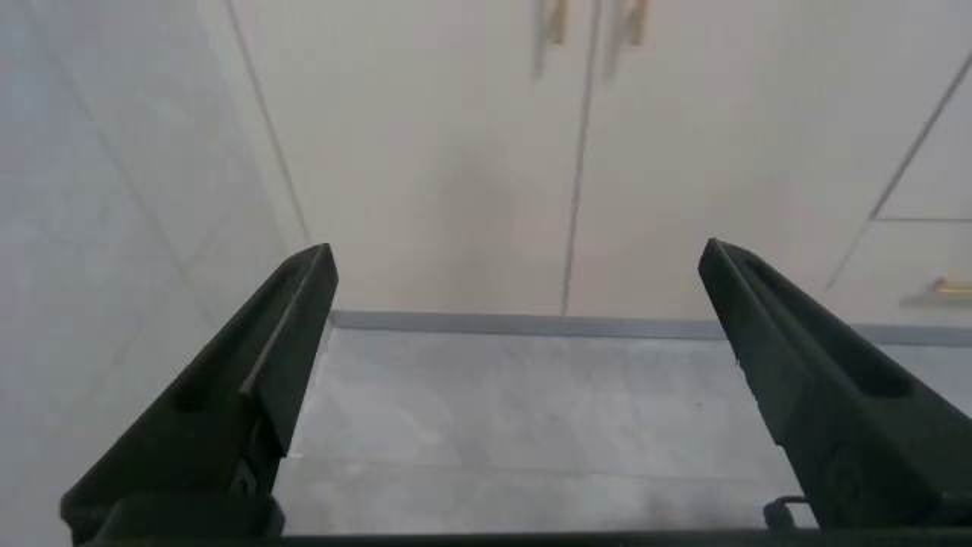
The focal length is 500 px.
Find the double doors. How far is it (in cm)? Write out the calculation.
Position in the image: (454, 137)
Endpoints: (284, 159), (899, 159)
Apparent size = 899 - 284 = 615 px
True size ≈ 78.5 cm
Depth = focal length × true size / apparent size = 500 × 78.5 / 615 = 63.8 cm
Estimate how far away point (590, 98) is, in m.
0.58
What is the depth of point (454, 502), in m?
0.72
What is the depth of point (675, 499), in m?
0.71
